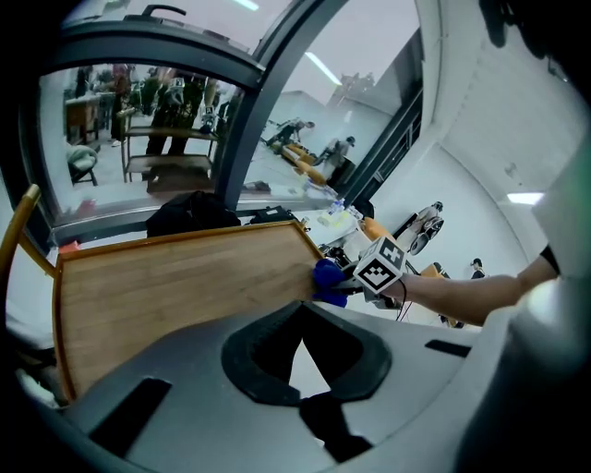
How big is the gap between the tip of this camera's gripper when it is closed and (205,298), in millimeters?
215

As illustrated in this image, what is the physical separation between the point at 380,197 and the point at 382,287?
2823 millimetres

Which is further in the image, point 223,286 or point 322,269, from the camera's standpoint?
point 322,269

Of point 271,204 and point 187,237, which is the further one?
point 271,204

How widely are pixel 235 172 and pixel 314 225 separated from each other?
807mm

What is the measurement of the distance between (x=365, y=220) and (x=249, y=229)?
1789 mm

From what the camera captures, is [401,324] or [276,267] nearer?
[401,324]

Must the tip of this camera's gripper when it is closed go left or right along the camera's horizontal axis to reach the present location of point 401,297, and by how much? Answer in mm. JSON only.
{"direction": "right", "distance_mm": 191}

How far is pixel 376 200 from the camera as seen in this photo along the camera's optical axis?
8.325 feet

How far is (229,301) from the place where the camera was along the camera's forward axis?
9.27 inches

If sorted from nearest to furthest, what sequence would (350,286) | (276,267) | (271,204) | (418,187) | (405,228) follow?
(350,286)
(276,267)
(271,204)
(418,187)
(405,228)

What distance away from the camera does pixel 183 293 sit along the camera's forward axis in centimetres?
19.7

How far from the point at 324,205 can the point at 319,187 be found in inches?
8.77

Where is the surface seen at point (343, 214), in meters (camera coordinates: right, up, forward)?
(0.442, 0.202, 1.341)

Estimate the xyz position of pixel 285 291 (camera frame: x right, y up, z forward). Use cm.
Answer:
(-3.0, -13.2, 31.2)

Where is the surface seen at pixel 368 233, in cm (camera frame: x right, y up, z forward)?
(85.6, 2.2, 159.3)

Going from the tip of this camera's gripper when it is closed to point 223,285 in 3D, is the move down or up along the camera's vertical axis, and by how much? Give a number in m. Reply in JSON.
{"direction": "down", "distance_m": 0.046}

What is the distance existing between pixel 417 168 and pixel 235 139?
9.954 ft

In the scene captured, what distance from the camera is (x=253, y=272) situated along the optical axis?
30.3 centimetres

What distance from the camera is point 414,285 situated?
206 millimetres

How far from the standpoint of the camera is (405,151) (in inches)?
74.25

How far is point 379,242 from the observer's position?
0.237 metres

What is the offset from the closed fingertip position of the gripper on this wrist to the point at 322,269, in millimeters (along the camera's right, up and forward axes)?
(52, -32, 230)

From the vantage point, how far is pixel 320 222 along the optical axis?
1.306 metres

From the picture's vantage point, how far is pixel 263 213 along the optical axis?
835 mm

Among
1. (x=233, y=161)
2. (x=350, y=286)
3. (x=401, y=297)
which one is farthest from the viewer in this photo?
(x=233, y=161)

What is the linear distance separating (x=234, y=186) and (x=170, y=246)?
421 mm
